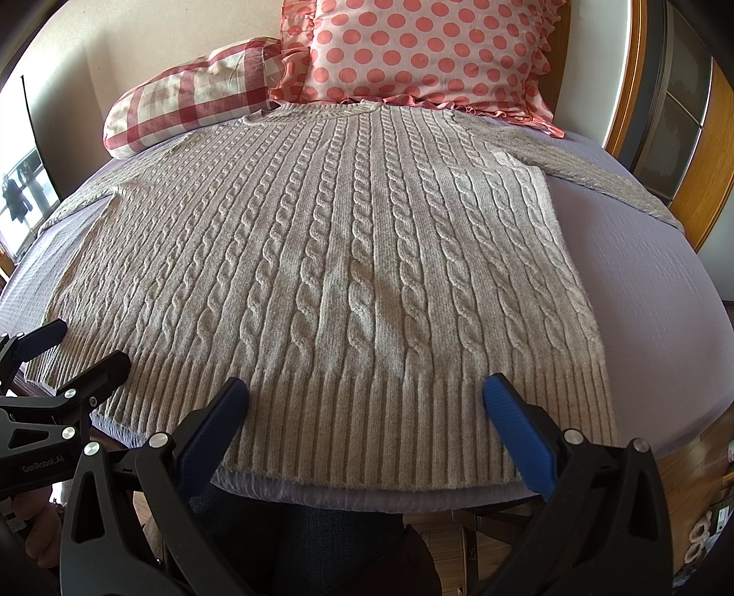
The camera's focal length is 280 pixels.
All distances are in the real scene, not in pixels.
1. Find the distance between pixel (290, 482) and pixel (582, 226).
About 31.0 centimeters
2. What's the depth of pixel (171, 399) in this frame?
About 10.7 centimeters
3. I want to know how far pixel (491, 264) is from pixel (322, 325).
About 10.2 centimeters
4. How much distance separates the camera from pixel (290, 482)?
About 9.6 centimeters
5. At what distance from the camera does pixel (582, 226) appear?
About 21.3 centimeters
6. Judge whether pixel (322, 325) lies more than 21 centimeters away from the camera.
No
